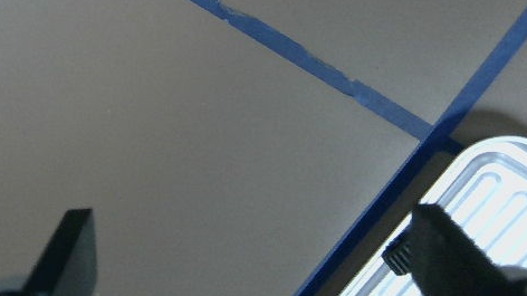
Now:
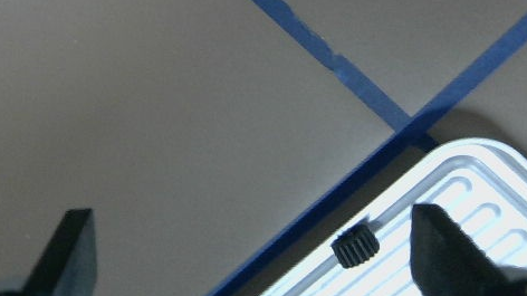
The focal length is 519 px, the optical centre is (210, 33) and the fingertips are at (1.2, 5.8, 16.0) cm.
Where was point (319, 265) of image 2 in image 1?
[373, 275]
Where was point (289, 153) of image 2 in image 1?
[326, 178]
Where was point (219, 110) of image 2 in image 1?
[254, 149]
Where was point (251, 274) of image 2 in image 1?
[315, 290]
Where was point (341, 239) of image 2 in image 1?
[389, 249]
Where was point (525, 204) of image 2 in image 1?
out of view
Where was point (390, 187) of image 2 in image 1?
[426, 192]
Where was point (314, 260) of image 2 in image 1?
[368, 271]
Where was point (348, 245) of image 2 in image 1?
[397, 253]
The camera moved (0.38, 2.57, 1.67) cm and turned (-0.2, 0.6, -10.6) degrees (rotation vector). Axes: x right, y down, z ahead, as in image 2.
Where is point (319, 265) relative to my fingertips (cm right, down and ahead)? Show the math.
Match in image 1: (373, 275)
Lens distortion: small
With the camera's turn undone = (373, 275) rotated by (0.2, -0.6, 10.6) degrees = (320, 297)
Shift in y = 297 - 265 = 32 px
Pixels from centre = 297 - 33 = 264 px
Depth = (focal length * move down - pixels from centre * move ahead) / shift = (519 * 2.57 - 264 * 1.67) / 32 = (1333.83 - 440.88) / 32 = 892.95 / 32 = 27.9 cm
Right of the camera = (x - centre x) * depth / focal length = (319 - 210) * 27.9 / 519 = 5.9 cm
Down from the camera = (y - centre y) * depth / focal length = (265 - 33) * 27.9 / 519 = 12.5 cm
Offset = (right, down, depth) - fingertips = (5.9, 12.5, 27.9) - (1.2, 5.8, 16.0) = (4.7, 6.7, 11.9) cm
Between the fingers? no
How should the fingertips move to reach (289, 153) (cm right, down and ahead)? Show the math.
Match in image 1: (326, 178)
Lens distortion: small
With the camera's turn undone = (326, 178) rotated by (0.2, -0.6, 10.6) degrees = (292, 194)
Shift in y = 194 - 153 = 41 px
Pixels from centre = 194 - 33 = 161 px
Depth = (focal length * move down - pixels from centre * move ahead) / shift = (519 * 2.57 - 161 * 1.67) / 41 = (1333.83 - 268.87) / 41 = 1064.96 / 41 = 26.0 cm
Right of the camera = (x - centre x) * depth / focal length = (289 - 210) * 26.0 / 519 = 4.0 cm
Down from the camera = (y - centre y) * depth / focal length = (153 - 33) * 26.0 / 519 = 6.0 cm
Offset = (right, down, depth) - fingertips = (4.0, 6.0, 26.0) - (1.2, 5.8, 16.0) = (2.8, 0.2, 10.0) cm
Between the fingers? no
